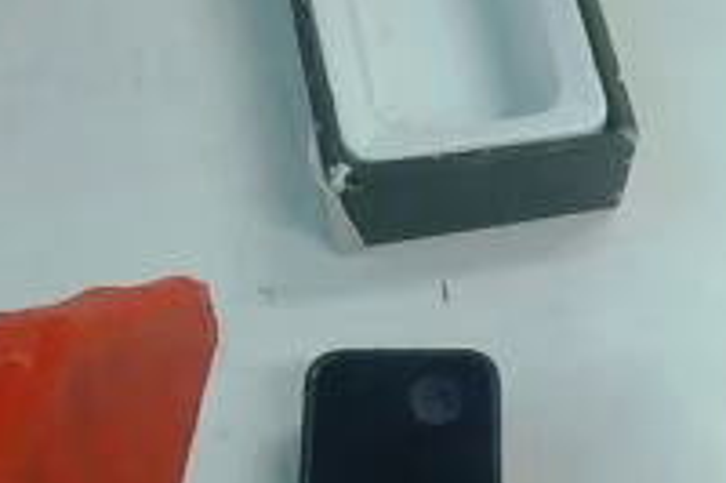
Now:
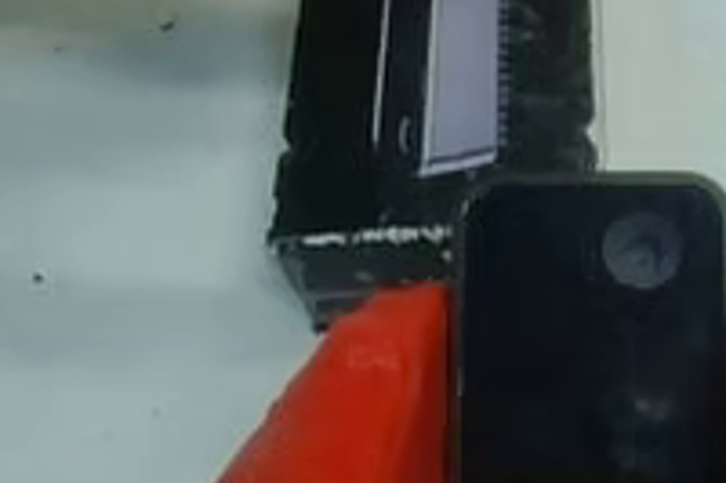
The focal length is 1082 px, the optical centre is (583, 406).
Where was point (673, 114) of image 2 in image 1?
out of view
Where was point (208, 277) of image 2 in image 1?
out of view
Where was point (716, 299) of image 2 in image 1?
on the gripper
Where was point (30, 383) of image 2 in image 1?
out of view
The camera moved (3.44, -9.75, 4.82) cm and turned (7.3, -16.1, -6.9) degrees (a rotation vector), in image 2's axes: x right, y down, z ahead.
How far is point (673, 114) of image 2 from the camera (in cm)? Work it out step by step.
Match in image 1: out of view, so can't triangulate
Depth by eye: about 20.6 cm
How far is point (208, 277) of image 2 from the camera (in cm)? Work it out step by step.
Match in image 1: out of view, so can't triangulate
Depth by eye: about 20.0 cm
